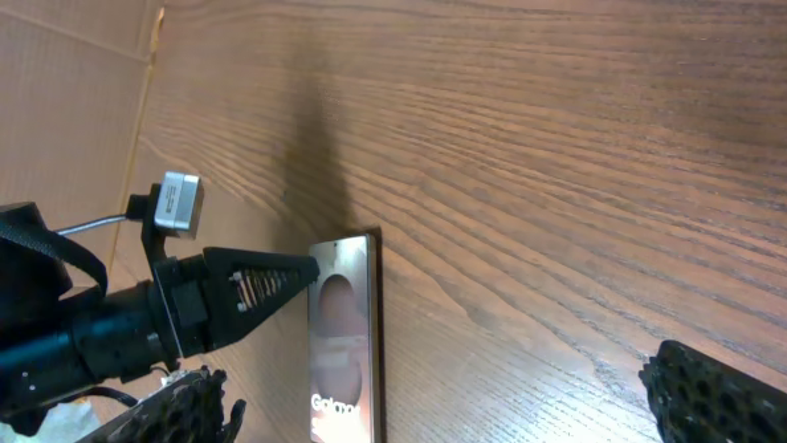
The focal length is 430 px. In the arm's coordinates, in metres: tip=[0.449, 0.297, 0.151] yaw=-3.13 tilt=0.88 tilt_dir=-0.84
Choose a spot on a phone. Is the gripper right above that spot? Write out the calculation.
Phone: pixel (346, 390)
Going straight down, the gripper lands at: (614, 353)
Error right in the image ≈ -0.193 m
Error up in the image ≈ -0.037 m
Image right, in the arm's axes = (cos(yaw), sin(yaw)) = (cos(-3.13), sin(-3.13)) = (-1.000, -0.012)
Image up, in the arm's axes = (-sin(yaw), cos(yaw)) = (0.012, -1.000)
Move = error right * image right + error up * image up = -0.193 * (-1.000, -0.012) + (-0.037) * (0.012, -1.000) = (0.193, 0.039) m
New position = tip + move = (0.449, 0.297) + (0.193, 0.039) = (0.642, 0.336) m
Distance to move = sqrt(0.193^2 + 0.039^2) = 0.197 m
Lined up (within 0.02 m)? 0.197 >= 0.02, so no
